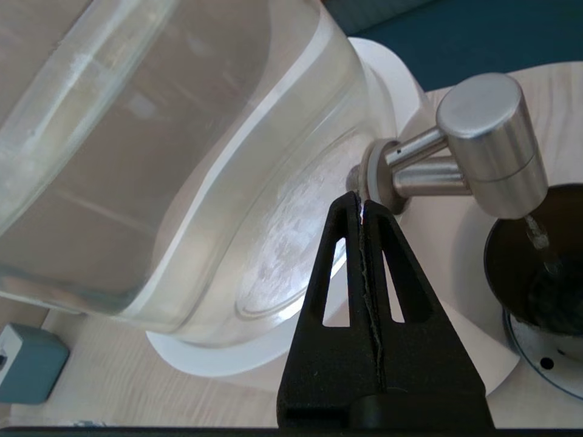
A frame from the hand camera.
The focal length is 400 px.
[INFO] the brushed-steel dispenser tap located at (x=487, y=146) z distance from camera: 11.2 centimetres
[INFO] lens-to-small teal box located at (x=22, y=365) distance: 75.8 centimetres
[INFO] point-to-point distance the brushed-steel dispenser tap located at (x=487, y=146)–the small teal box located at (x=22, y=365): 89.8 centimetres
